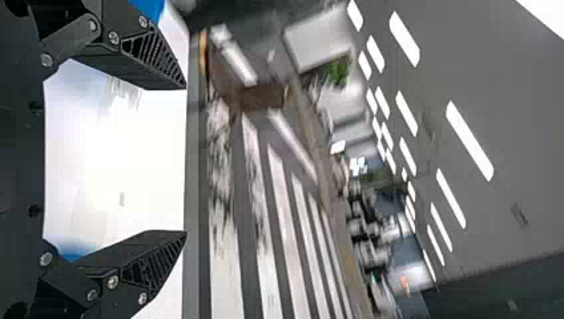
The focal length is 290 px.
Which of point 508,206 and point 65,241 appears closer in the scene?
point 65,241

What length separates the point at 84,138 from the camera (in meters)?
0.410

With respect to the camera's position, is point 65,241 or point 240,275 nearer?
point 65,241

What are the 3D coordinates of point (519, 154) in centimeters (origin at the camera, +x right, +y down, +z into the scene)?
(242.6, -3.6, 297.3)

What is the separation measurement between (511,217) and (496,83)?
1708 millimetres

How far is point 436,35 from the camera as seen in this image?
12.270 ft

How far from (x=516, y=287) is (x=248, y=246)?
1.825 meters

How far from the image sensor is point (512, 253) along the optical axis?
12.333ft

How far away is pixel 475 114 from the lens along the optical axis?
354.2cm

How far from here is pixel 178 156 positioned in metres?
0.620

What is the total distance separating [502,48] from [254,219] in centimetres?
284.9

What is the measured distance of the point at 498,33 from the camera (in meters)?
2.679

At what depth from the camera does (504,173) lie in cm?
334.7

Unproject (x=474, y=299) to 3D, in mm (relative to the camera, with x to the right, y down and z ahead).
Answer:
(818, 616, 1243)

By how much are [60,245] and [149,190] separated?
0.180 m

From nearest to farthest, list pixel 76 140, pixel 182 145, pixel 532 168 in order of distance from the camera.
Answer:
pixel 76 140 < pixel 182 145 < pixel 532 168

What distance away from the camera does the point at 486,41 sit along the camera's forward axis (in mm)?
2877

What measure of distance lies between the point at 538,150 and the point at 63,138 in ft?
11.582

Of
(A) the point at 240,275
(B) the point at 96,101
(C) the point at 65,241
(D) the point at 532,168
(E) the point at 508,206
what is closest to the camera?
(C) the point at 65,241

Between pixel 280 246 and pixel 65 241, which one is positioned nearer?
pixel 65 241

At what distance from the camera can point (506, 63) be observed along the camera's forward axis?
271.6cm

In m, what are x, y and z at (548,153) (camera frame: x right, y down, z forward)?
(2.368, -0.044, 2.582)

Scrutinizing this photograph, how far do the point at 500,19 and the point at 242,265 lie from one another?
3.123 m
